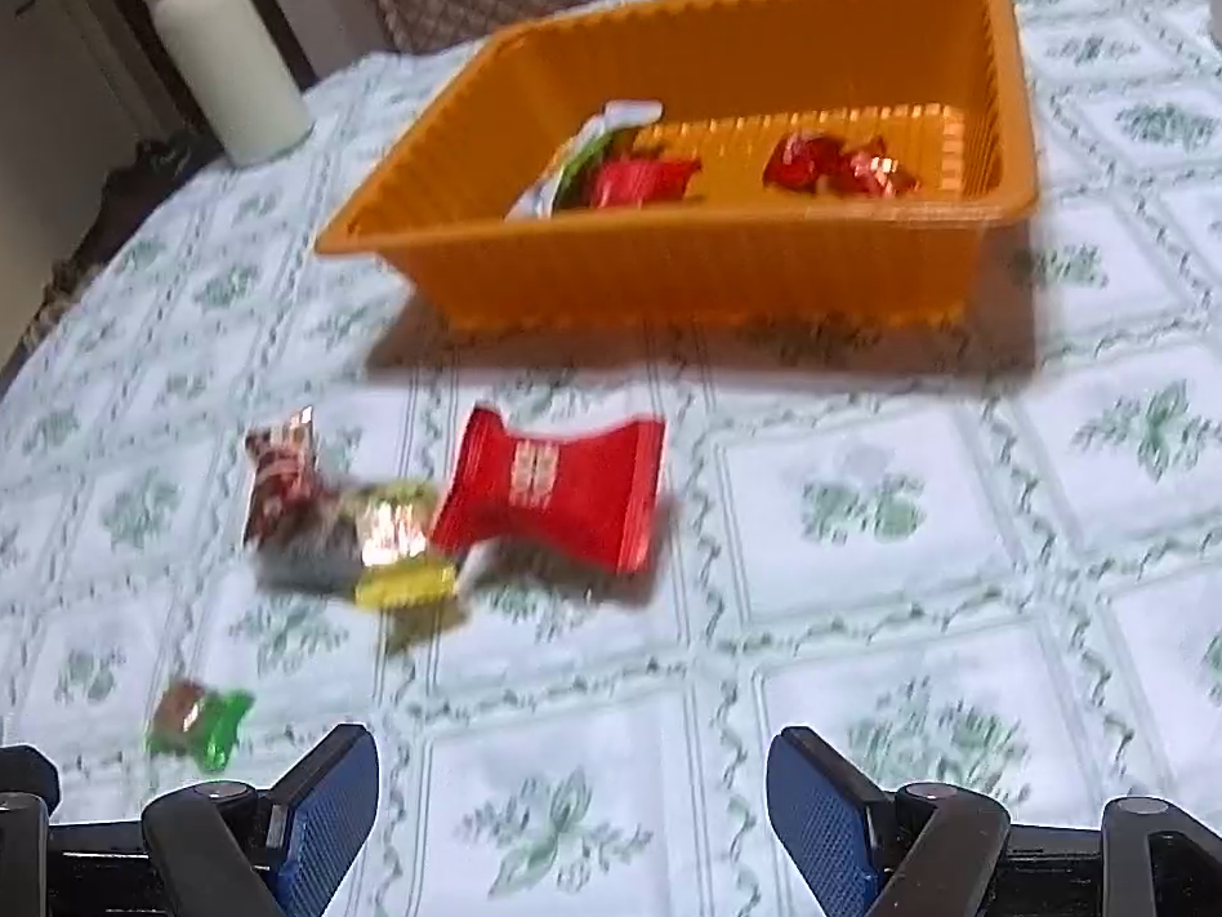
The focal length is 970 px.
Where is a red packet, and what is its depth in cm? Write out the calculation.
Location: (585, 498)
Edge pixels: (455, 476), (656, 497)
Span in pixels = √((656 − 455)² + (497 − 476)²) = 202 px
Real span ≈ 6.3 cm
Depth = focal length × real span / span in pixels = 970 × 6.3 / 202 = 30.3 cm
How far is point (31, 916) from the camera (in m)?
0.063
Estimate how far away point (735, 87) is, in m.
0.453
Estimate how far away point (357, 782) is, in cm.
11.7
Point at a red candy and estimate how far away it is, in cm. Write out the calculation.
Location: (672, 178)
Edge pixels: (590, 183), (690, 178)
Span in pixels = √((690 − 590)² + (183 − 178)²) = 100 px
Real span ≈ 4.4 cm
Depth = focal length × real span / span in pixels = 970 × 4.4 / 100 = 42.7 cm
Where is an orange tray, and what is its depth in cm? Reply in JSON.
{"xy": [900, 56], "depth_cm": 40.9}
